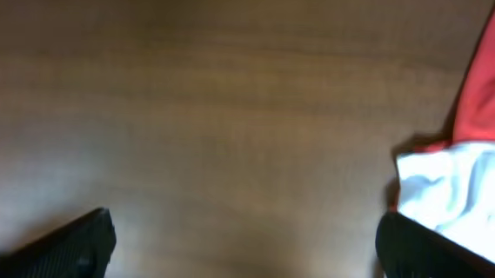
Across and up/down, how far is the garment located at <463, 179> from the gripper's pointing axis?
To line the gripper up with the garment located at <463, 179> in its own frame, it should move 21.3 centimetres to the right and 9.5 centimetres down.
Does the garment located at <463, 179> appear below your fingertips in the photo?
No.
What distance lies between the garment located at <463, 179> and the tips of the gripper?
Straight-line range from the fingertips to the garment located at <463, 179>: 28.0 centimetres.
